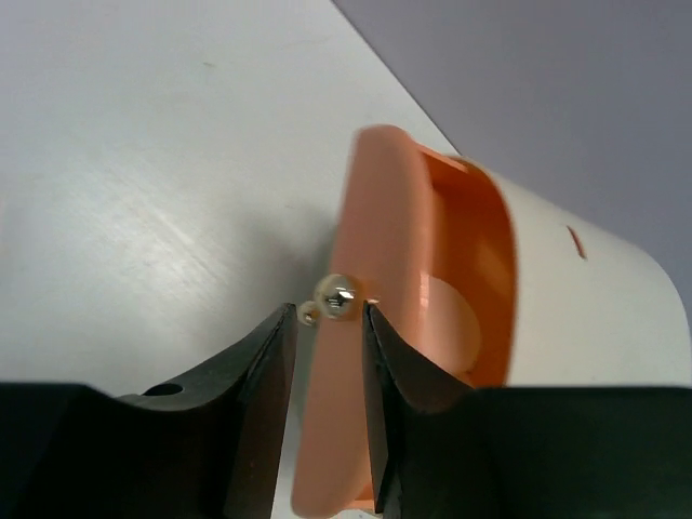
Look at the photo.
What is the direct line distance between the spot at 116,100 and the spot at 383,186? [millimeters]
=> 278 millimeters
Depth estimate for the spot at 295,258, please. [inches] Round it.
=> Depth: 16 inches.
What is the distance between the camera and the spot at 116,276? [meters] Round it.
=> 0.34 meters or so.
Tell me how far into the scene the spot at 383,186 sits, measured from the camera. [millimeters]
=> It's about 214 millimeters away.
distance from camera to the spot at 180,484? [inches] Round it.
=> Approximately 2 inches.
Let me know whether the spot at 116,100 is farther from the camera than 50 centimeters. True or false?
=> false
